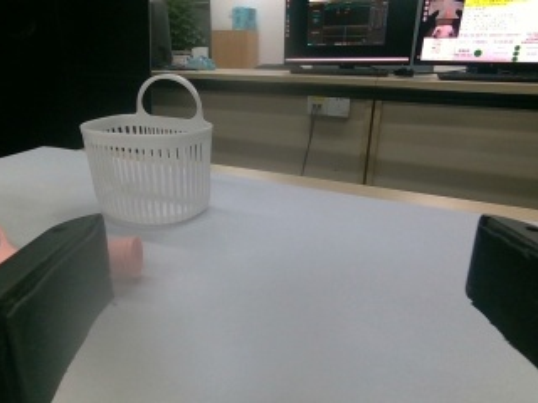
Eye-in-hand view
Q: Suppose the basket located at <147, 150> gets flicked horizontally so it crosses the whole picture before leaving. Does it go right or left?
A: Right.
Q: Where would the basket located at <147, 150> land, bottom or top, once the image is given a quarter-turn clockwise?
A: Top.
